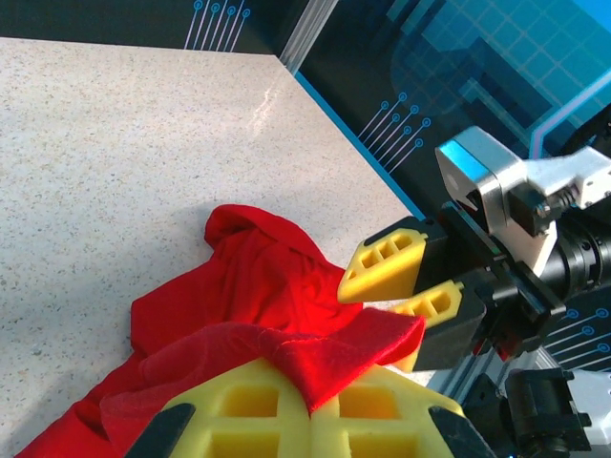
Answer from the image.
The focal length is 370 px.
how far away is pixel column 513, row 183 from the red cloth at pixel column 258, row 278
Use cm. Number only.

30

Compute the depth of the red cloth at pixel column 258, row 278 in camera coordinates. Use cm. Number only.

41

How far is pixel column 381, row 387 from where the picture was taken? Use cm. Number only.

7

Could you estimate how far pixel column 137, row 33 is from the camera? Use cm. Number only.

61

I want to know how far pixel column 264, row 188 is from the camera. Use cm. Number only.

58

How far is pixel column 348, row 69 from where the picture was taken? Use cm. Number only.

82

Can you tell me which is farther away, pixel column 227, row 54 or pixel column 513, row 183?

pixel column 227, row 54

So how far away from us is pixel column 266, row 363 in this picture? Use cm. Number only.

8

